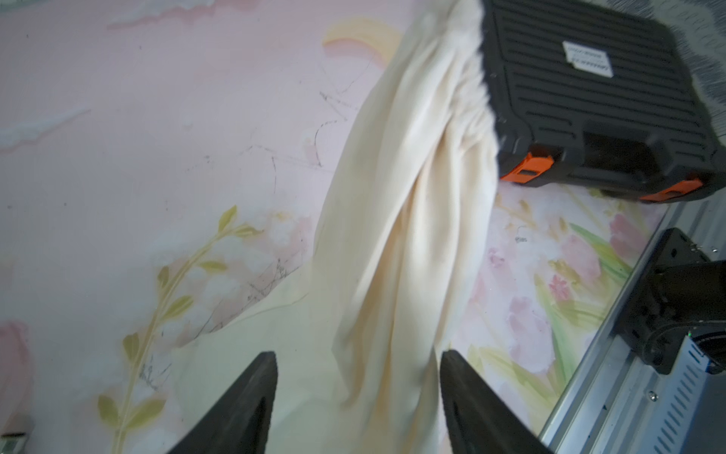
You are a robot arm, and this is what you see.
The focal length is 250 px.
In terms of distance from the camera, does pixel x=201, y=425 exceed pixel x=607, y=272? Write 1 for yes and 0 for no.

0

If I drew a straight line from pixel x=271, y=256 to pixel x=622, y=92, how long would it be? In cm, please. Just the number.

48.3

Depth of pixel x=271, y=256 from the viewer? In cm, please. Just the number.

26.6

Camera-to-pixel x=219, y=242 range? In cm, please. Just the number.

26.1

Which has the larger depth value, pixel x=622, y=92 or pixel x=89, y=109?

pixel x=622, y=92

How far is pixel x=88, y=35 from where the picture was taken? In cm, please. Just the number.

30.0

